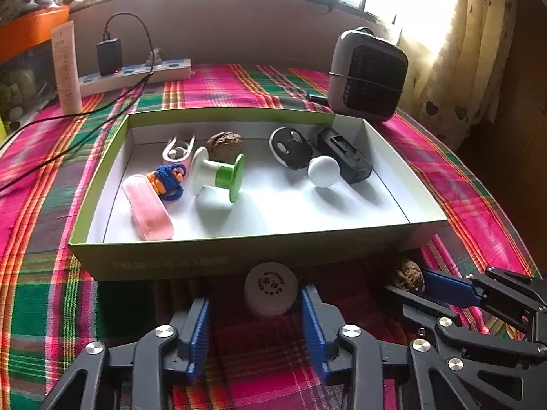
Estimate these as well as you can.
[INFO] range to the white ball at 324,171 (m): 0.179
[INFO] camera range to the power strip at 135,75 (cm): 31.3
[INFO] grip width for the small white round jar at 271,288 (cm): 2.7
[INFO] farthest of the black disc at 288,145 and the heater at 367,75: heater
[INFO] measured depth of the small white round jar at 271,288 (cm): 11.7
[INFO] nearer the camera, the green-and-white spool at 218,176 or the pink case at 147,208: pink case
